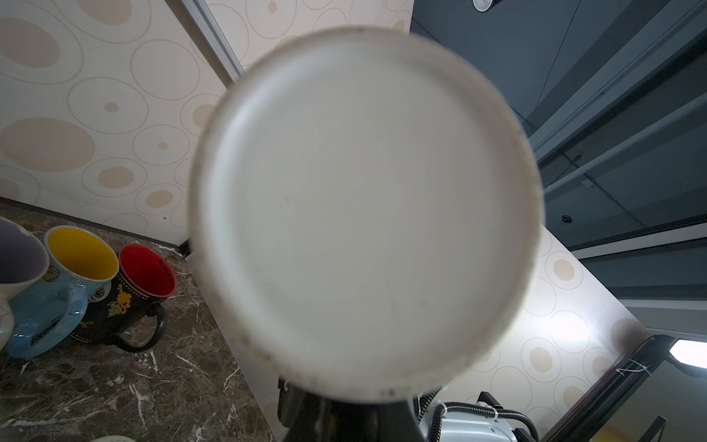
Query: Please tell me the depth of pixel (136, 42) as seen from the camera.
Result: roughly 15.4 in
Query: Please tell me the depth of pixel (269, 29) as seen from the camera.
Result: roughly 19.3 in
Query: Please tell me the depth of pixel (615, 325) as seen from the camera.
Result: roughly 27.0 in
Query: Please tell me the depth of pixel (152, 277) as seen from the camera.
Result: roughly 17.8 in
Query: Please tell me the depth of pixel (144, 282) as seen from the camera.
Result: roughly 17.7 in
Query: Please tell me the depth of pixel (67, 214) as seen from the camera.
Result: roughly 19.9 in
